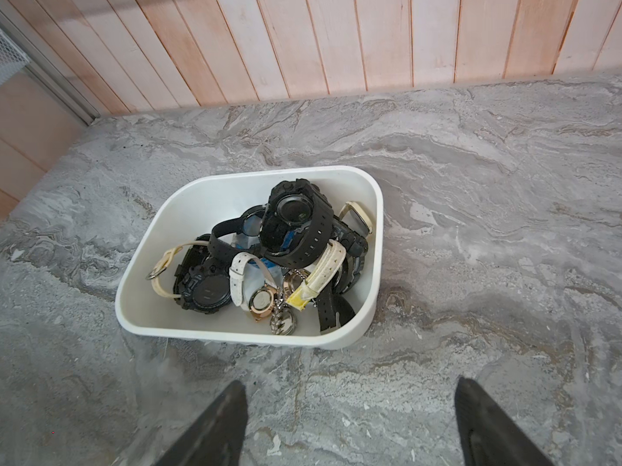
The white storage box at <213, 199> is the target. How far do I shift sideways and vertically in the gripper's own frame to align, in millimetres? 171mm left and 36mm down
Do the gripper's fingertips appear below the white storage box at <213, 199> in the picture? yes
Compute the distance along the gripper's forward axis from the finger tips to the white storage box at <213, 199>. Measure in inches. 10.4in
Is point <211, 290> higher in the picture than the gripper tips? yes
